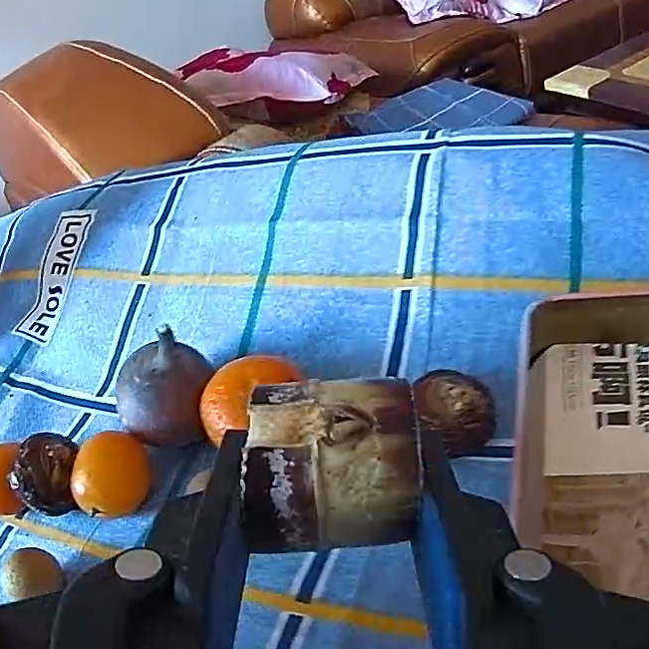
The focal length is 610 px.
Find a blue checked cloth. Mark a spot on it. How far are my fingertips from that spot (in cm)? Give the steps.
Where the fingertips would meet: pixel (329, 457), depth: about 12.9 cm
Blue checked cloth: pixel (448, 104), depth: about 137.3 cm
Ahead = object depth - fingertip depth = 137.3 - 12.9 = 124.4 cm
Right of the fingertips: about 28.8 cm
Down from the fingertips: about -46.8 cm
Total distance = sqrt(ahead^2 + right^2 + down^2) = sqrt(124.4^2 + 28.8^2 + (-46.8)^2) = 136.0 cm
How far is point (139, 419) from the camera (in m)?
0.25
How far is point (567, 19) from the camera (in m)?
2.02
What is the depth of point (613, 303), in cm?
21.4
